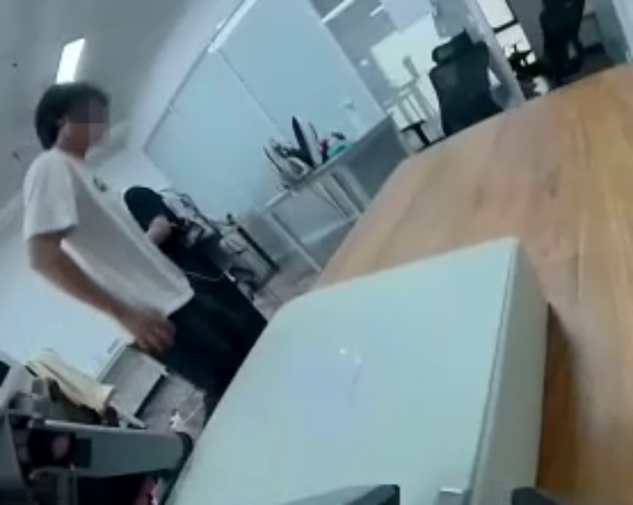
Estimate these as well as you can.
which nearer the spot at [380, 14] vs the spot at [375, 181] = spot at [380, 14]
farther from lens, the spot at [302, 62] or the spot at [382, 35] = spot at [302, 62]
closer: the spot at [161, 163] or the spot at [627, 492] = spot at [627, 492]
